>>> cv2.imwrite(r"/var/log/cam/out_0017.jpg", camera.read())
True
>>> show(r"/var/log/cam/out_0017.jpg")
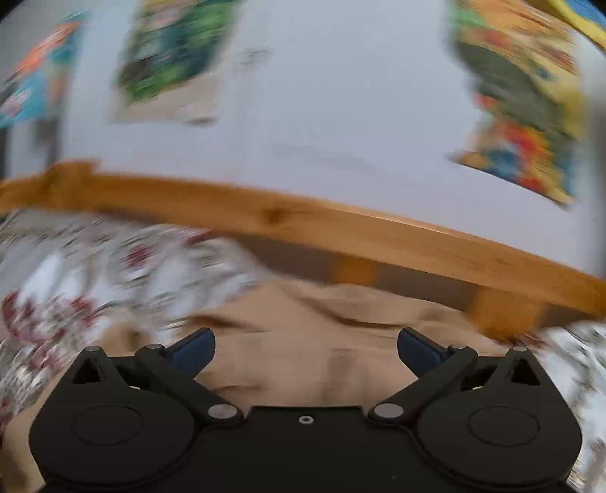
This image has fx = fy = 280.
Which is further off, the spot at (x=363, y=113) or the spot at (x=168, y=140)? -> the spot at (x=168, y=140)
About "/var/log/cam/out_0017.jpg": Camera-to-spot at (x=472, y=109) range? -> roughly 29.4 centimetres
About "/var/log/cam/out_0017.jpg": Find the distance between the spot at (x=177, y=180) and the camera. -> roughly 34.7 centimetres
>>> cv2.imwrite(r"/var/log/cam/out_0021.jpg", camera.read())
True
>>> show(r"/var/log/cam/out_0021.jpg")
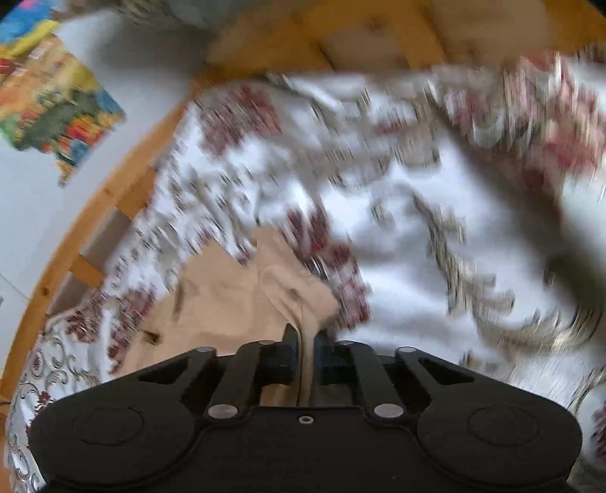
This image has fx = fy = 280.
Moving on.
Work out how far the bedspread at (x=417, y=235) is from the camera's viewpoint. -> roughly 18.5 centimetres
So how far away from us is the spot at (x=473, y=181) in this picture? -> roughly 15.5 centimetres
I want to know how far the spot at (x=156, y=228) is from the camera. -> roughly 45.0 centimetres
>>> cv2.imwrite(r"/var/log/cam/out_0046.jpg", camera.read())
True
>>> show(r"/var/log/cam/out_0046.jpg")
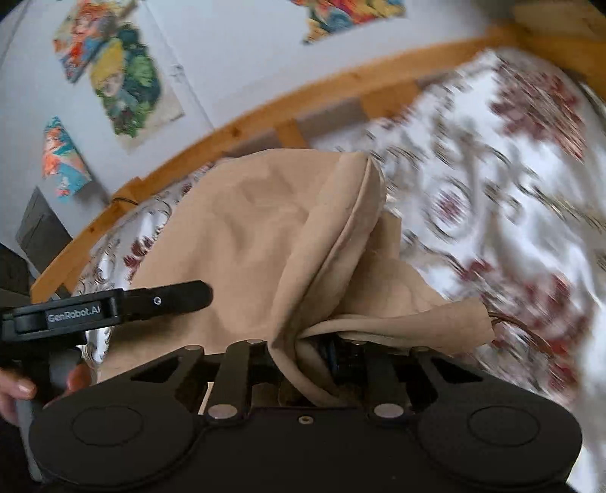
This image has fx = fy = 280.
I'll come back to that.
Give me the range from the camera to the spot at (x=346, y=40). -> roughly 46.3 centimetres
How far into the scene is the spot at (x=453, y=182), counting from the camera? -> roughly 31.4 centimetres
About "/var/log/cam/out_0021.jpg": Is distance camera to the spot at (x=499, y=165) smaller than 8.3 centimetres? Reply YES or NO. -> NO
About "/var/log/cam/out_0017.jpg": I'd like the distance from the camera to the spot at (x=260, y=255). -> roughly 34.9 centimetres
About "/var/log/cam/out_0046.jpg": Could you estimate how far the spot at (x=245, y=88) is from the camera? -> roughly 57.1 centimetres
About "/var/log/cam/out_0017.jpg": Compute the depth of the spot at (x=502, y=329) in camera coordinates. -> roughly 30.1 centimetres
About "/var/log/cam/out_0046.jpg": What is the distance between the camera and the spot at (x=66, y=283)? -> roughly 52.9 centimetres
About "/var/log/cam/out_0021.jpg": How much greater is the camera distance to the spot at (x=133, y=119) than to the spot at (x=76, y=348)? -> roughly 9.9 centimetres
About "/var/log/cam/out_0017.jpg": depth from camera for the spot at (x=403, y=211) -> roughly 35.2 centimetres
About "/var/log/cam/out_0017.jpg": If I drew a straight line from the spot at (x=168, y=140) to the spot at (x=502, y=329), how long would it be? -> roughly 56.2 centimetres
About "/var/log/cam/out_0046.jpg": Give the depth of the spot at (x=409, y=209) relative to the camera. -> roughly 33.6 centimetres
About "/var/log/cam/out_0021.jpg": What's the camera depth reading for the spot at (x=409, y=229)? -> roughly 19.0 centimetres
